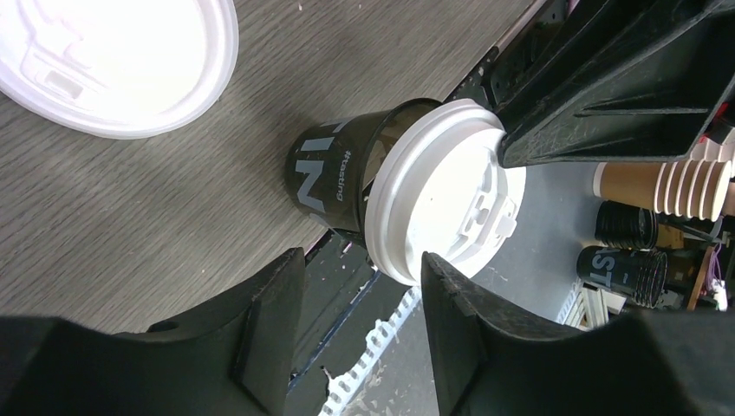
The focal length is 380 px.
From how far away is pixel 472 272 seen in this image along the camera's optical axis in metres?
0.185

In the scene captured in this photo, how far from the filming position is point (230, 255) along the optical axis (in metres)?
0.227

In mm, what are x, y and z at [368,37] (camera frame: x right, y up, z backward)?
(1, 125, -269)

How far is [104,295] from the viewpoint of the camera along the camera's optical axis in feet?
0.609

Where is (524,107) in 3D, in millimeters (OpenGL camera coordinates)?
(73, 48, -172)

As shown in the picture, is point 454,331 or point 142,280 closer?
point 454,331

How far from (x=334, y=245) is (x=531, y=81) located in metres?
0.171

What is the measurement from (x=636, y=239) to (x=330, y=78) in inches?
24.97

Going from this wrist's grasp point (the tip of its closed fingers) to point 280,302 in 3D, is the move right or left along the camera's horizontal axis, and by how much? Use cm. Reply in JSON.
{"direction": "left", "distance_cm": 2.2}

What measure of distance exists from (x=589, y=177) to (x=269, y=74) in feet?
1.904

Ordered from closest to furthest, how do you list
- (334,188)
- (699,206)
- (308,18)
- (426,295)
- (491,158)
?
(426,295), (491,158), (334,188), (308,18), (699,206)

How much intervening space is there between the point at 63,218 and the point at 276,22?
15.3cm

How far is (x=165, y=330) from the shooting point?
66mm

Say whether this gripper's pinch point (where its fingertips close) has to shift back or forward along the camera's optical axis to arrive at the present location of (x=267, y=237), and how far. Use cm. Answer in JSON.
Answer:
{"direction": "forward", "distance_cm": 9.2}

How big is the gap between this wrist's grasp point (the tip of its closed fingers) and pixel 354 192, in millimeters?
38

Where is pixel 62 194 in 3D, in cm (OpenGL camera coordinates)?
(-13.8, 0.7, -16.8)

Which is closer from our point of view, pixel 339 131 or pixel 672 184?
pixel 339 131

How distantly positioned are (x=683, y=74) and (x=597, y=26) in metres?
0.039

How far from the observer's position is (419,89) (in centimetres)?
31.4

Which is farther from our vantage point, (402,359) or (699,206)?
(699,206)

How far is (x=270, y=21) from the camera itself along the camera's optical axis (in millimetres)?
219

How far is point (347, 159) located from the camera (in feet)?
0.604

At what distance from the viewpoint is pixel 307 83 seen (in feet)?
0.794

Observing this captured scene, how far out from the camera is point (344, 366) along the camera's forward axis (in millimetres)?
305

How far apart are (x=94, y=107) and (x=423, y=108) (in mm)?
134

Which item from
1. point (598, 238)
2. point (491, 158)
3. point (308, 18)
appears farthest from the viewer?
point (598, 238)

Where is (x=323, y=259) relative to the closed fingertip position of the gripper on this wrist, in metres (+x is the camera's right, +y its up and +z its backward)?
(-0.030, -0.018, -0.127)
